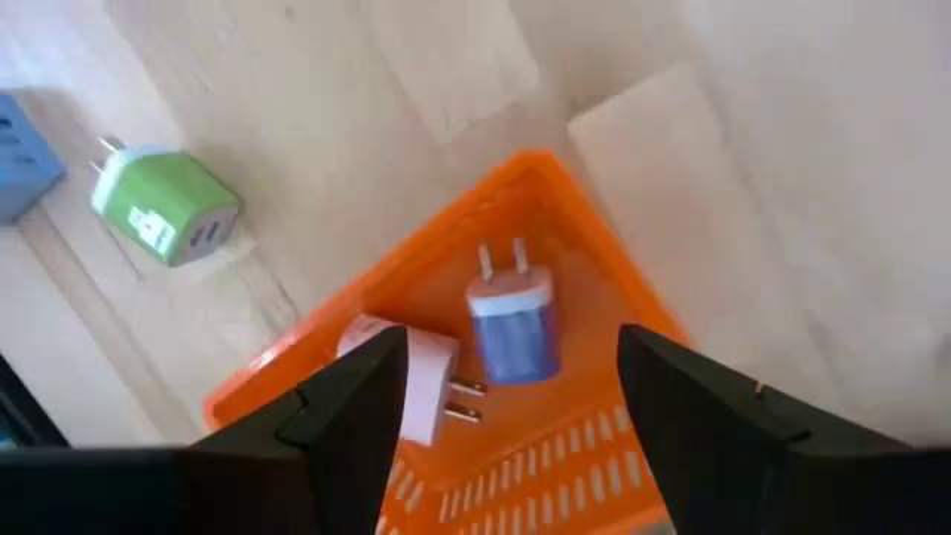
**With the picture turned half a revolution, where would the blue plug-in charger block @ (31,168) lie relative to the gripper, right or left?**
right

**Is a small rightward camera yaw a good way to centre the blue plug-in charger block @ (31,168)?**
no

